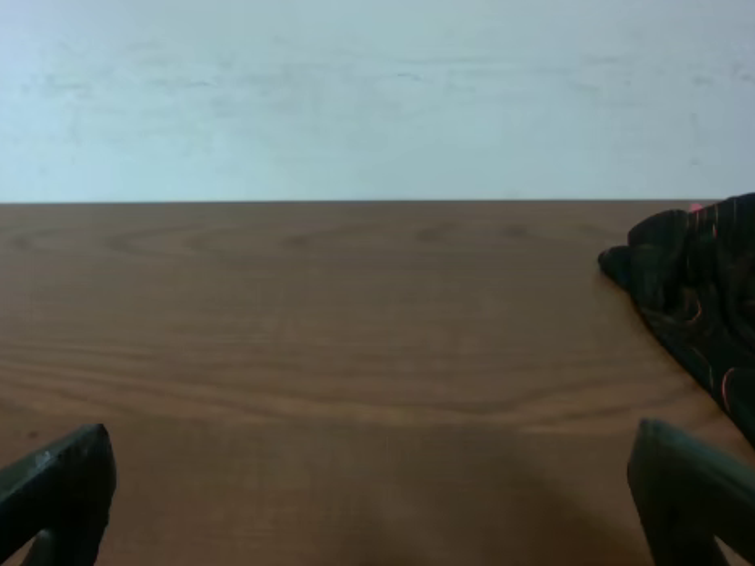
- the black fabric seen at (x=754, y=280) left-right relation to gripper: right
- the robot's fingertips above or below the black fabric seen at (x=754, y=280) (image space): below
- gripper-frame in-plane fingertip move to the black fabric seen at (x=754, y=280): right by 30.2 centimeters, down by 10.4 centimeters
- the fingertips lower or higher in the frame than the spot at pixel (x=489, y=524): higher
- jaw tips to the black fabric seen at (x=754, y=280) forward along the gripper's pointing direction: 30.0 centimeters
